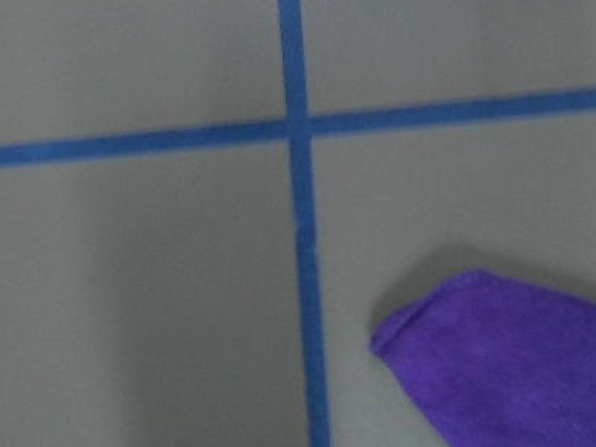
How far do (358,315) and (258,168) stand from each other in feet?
0.259

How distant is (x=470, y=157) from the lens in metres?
0.303

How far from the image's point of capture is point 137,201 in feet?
1.066

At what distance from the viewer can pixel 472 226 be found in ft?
1.005

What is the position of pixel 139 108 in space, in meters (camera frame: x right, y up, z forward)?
(-0.072, 0.052, 0.321)

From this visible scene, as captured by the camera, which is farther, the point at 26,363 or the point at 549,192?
the point at 26,363

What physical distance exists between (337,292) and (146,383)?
9.7 centimetres

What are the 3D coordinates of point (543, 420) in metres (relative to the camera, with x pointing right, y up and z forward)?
(0.102, -0.082, 0.300)

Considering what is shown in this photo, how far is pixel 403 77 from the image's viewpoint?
30.4 centimetres

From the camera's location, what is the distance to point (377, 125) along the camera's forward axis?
1.009 feet

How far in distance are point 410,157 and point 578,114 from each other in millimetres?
73

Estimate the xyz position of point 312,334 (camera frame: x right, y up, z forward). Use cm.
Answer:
(0.7, -4.9, 31.9)

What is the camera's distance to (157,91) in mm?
319

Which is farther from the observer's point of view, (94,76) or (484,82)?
(94,76)

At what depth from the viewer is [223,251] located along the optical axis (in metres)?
0.321

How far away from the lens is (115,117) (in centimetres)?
32.3

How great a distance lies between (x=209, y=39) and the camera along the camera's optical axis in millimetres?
315

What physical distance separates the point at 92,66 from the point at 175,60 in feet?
0.128

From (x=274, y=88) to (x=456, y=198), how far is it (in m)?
0.094

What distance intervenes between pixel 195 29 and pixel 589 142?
0.178 metres

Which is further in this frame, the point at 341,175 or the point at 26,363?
the point at 26,363
